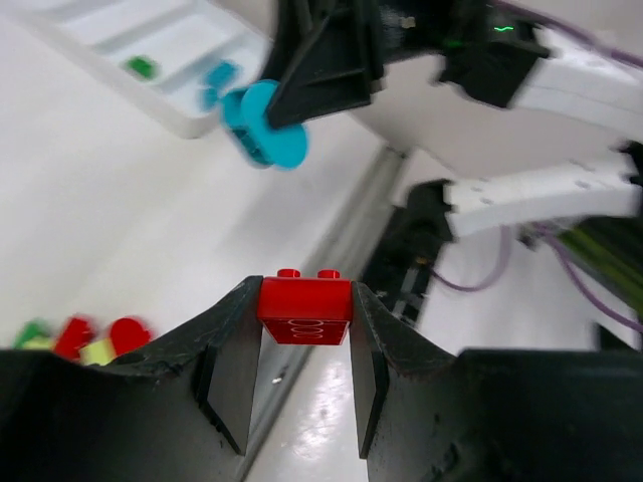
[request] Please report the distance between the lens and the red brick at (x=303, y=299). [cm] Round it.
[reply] 13
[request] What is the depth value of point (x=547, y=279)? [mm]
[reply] 783
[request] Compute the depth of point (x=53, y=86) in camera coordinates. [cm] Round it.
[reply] 52
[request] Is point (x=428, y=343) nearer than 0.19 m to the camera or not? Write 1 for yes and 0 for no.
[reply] 1
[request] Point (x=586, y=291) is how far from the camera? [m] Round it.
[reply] 0.81
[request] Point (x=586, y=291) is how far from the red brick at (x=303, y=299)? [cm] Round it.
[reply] 87
